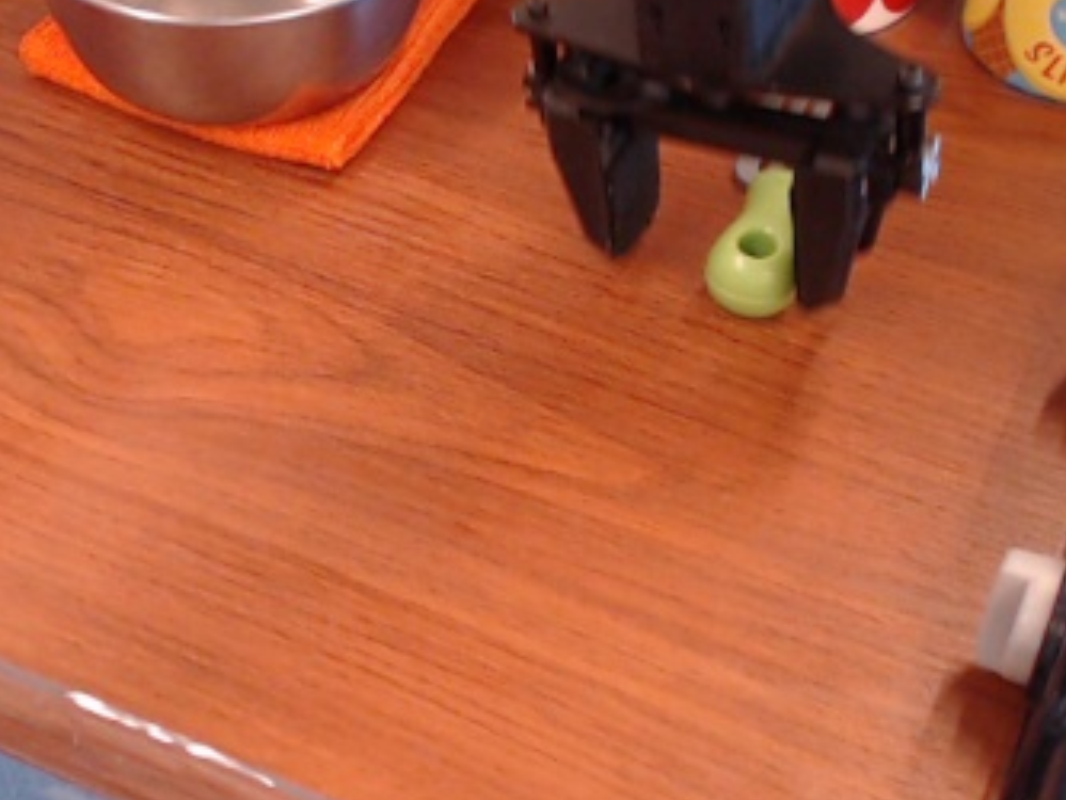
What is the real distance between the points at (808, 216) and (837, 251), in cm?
1.1
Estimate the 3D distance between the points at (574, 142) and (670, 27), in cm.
4.8
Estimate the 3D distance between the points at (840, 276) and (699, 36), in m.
0.069
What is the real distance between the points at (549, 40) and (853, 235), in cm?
8.6
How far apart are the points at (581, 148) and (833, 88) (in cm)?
6.9
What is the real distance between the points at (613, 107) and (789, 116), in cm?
4.3
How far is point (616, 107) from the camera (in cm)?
46.7
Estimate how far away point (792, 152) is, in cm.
44.7
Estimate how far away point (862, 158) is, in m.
0.428
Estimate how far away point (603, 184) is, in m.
0.475
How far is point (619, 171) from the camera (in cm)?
47.9
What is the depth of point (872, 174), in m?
0.435
